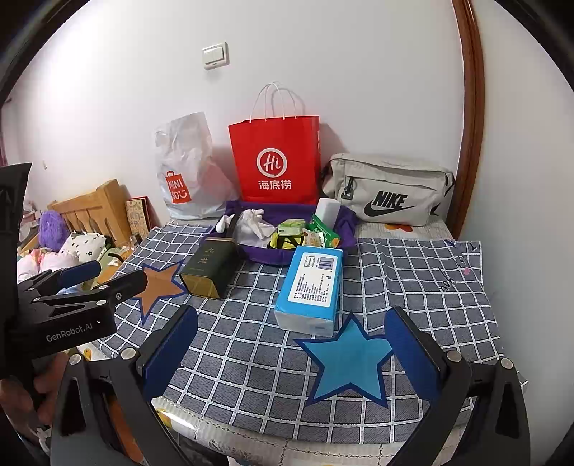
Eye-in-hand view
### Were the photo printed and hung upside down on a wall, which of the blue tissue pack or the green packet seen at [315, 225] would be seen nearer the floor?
The green packet

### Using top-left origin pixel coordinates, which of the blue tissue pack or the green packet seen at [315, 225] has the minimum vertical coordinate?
The green packet

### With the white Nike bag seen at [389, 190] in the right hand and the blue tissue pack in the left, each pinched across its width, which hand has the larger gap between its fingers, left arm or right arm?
Right arm

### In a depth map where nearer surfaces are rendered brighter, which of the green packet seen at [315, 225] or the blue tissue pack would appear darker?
The green packet

